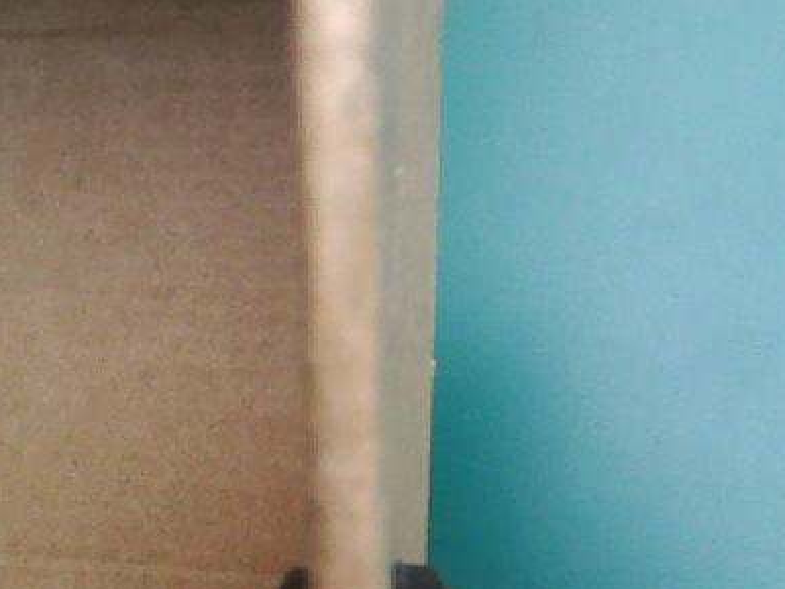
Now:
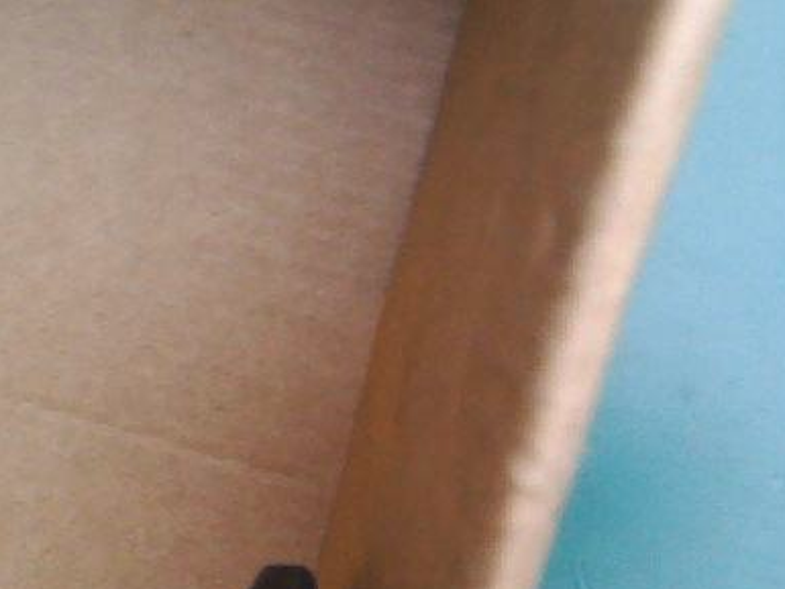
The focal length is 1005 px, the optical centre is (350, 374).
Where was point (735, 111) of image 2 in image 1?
[685, 483]
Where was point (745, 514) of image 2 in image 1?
out of view
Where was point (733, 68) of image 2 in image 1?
[683, 458]
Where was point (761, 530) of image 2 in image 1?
out of view
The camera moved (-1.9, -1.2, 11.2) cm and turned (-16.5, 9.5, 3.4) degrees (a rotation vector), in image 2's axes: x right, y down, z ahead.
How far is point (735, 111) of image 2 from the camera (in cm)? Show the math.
In image 1: (685, 483)
Lens distortion: small
With the camera's turn undone = (685, 483) rotated by (16.5, -9.5, -3.4) degrees = (507, 177)
Disparity in x = 507 − 735 = -228 px
Pixels from centre = 507 − 350 = 157 px
Depth = (focal length × move right − pixels from centre × move ahead) ÷ disparity = (1005 × (-1.9) − 157 × 11.2) ÷ (-228) = (-1909.5 − 1758.4) ÷ (-228) = -3667.9 ÷ (-228) = 16.1 cm
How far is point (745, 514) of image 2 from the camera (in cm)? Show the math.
In image 1: out of view, so can't triangulate
Estimated depth ≈ 16.7 cm
